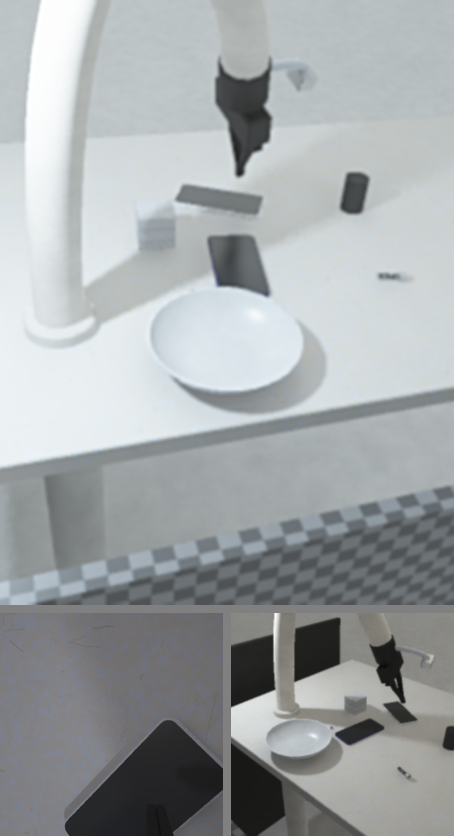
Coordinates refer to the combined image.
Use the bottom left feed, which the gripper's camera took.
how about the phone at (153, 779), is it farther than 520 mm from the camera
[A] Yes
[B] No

B

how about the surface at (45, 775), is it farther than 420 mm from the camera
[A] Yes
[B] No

B

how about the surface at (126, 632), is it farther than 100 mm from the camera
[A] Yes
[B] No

A

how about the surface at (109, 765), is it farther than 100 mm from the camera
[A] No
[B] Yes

B

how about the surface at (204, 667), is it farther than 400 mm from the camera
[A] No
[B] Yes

A

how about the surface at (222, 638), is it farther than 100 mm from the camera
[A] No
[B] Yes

B

